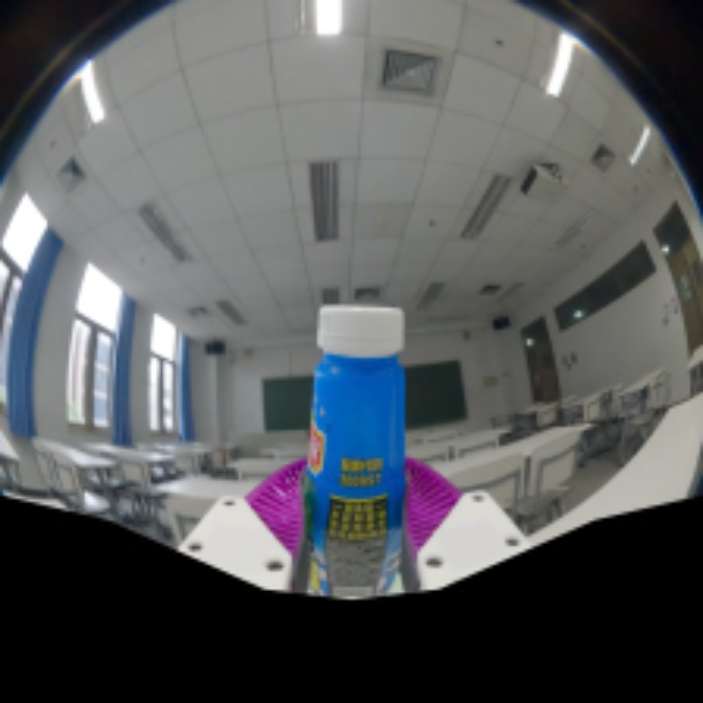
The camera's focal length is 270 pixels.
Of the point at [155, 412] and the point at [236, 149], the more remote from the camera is the point at [155, 412].
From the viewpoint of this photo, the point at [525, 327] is 6.17 meters away.
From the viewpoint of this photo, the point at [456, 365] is 6.89 meters away.
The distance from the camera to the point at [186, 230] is 2.39 meters.
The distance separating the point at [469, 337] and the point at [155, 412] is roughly 7.77 meters.
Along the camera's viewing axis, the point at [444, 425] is 6.38 meters out.
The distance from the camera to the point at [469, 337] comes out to 7.15 meters.
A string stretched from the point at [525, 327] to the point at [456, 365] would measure 2.18 meters.
